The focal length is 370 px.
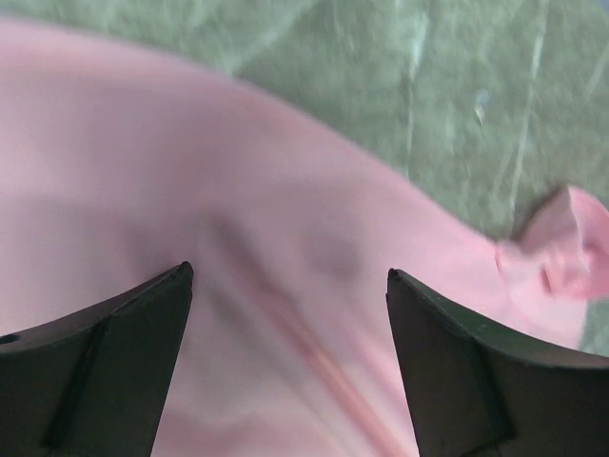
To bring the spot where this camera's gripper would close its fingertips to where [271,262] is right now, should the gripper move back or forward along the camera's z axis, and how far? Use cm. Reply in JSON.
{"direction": "forward", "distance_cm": 2.8}

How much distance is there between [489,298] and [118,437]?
9.81 inches

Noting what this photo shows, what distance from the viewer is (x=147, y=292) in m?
0.110

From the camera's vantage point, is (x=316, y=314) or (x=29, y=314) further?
(x=316, y=314)

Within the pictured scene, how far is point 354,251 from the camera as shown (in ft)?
0.651

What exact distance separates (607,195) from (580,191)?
5.2cm

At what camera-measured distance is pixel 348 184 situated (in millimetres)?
187

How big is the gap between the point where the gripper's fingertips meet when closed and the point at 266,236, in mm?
30

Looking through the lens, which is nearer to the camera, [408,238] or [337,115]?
[337,115]

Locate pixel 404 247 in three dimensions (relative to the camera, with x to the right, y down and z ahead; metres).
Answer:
(0.059, 0.009, 0.214)

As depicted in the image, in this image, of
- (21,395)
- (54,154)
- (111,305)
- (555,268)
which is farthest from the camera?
(555,268)

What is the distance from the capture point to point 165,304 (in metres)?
0.121

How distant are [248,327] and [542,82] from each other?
241mm

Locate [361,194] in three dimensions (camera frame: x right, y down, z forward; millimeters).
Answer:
(30, -19, 192)

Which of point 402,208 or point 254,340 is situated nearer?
point 254,340

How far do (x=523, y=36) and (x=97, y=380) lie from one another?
0.900 feet

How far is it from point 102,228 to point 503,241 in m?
0.247

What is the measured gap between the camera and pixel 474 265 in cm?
24.8

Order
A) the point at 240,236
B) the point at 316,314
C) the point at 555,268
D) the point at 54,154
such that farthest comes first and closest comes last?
the point at 555,268 → the point at 316,314 → the point at 240,236 → the point at 54,154

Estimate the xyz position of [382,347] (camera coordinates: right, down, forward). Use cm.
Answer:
(4.7, 6.9, 22.1)

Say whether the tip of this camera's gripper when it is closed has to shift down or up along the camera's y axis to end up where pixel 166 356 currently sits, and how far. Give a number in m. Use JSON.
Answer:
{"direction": "down", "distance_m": 0.024}

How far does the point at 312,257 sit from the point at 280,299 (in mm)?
26

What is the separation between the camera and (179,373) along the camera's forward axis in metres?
0.168

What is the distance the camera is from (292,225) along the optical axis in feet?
0.585

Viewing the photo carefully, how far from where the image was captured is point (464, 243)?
239 mm

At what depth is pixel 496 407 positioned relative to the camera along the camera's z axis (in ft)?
0.213

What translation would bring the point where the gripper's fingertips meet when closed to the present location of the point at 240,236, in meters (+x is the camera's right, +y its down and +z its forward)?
(-0.022, -0.015, 0.018)
